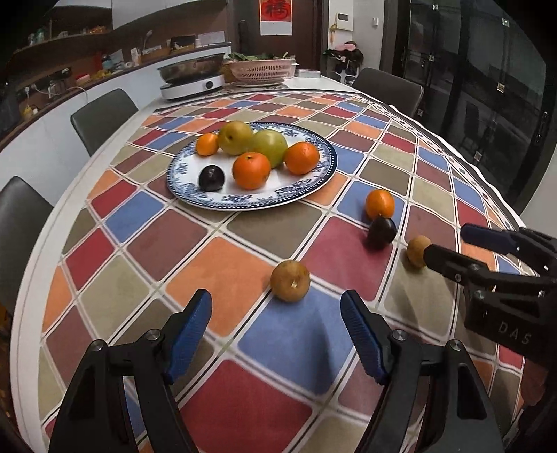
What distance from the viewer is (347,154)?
283 mm

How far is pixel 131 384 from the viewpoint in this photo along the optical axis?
100 mm

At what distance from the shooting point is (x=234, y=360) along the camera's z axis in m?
0.121

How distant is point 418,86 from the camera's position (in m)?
0.471

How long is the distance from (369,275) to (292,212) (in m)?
0.093

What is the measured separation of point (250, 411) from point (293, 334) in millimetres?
61

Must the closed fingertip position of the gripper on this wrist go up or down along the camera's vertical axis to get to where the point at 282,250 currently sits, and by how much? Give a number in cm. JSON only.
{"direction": "up", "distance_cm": 2.4}

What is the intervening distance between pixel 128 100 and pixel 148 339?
3.515ft

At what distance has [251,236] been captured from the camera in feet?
0.613

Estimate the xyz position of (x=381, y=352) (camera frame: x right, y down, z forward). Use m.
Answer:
(0.039, 0.043, 0.065)

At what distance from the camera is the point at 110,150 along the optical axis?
36.1 centimetres

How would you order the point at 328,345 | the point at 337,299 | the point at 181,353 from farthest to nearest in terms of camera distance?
the point at 337,299
the point at 328,345
the point at 181,353

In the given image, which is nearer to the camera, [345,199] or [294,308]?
[294,308]

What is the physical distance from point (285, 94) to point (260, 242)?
1.796 feet

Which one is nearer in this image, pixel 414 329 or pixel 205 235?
pixel 414 329

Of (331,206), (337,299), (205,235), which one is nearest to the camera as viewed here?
(337,299)

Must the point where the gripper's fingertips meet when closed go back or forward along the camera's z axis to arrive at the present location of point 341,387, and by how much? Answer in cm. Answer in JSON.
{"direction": "back", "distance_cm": 2.4}

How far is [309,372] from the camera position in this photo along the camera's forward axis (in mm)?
115

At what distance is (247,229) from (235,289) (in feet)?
0.193

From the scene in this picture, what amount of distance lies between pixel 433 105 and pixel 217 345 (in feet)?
6.048

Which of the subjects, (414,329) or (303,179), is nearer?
(414,329)

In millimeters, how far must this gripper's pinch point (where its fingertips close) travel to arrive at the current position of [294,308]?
25

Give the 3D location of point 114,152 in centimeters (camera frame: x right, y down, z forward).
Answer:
(-35.8, -18.8, 34.6)

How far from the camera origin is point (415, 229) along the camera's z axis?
190 millimetres

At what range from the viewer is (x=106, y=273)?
6.29 inches

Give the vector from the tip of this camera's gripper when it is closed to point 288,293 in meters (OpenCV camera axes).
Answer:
(0.008, 0.002, 0.004)

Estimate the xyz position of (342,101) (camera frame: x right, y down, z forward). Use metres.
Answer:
(0.189, -0.387, 0.503)
